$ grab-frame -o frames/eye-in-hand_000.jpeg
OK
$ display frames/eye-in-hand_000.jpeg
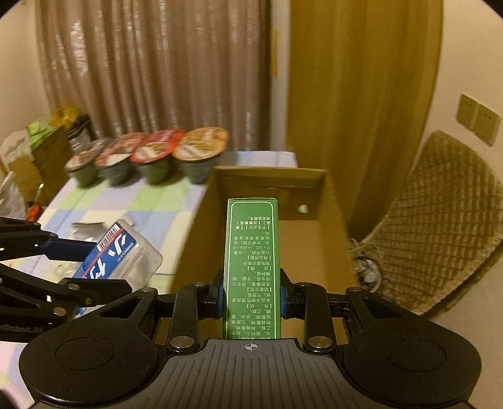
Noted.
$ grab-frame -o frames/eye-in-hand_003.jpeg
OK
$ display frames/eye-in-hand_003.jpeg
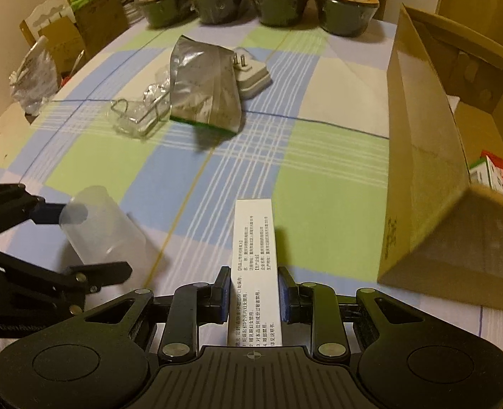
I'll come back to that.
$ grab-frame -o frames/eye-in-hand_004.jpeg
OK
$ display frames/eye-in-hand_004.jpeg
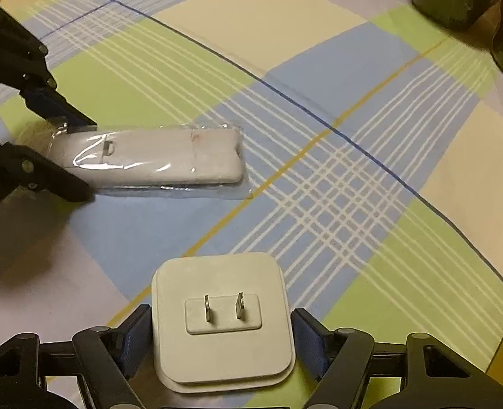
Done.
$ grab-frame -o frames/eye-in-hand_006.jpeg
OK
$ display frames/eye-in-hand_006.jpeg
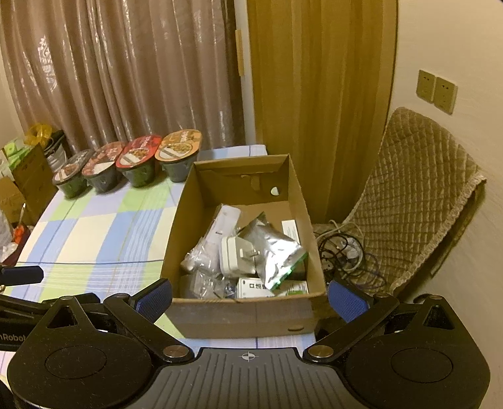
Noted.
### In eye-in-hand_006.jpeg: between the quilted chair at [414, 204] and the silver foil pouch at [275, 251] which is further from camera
the quilted chair

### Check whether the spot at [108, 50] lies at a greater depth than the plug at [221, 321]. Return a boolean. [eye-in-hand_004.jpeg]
true

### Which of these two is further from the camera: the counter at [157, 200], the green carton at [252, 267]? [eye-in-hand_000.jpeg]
the counter

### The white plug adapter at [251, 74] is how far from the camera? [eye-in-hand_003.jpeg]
304 mm

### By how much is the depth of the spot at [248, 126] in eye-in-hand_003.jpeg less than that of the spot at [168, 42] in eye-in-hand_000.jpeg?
807 mm

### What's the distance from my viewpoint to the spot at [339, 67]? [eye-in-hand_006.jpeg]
678 mm

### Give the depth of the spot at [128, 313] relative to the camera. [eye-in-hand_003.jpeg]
70 mm

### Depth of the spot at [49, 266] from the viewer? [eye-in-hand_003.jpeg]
209 mm

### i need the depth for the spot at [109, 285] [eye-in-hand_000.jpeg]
129 mm

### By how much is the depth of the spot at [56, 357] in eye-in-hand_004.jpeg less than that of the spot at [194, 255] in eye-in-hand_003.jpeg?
137 mm

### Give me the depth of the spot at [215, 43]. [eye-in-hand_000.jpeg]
1125 mm

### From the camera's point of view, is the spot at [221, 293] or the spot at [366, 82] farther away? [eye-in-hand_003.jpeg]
the spot at [366, 82]

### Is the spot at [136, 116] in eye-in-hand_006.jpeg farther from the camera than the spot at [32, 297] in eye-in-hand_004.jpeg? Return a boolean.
true

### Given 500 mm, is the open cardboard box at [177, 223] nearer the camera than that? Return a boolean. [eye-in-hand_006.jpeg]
true

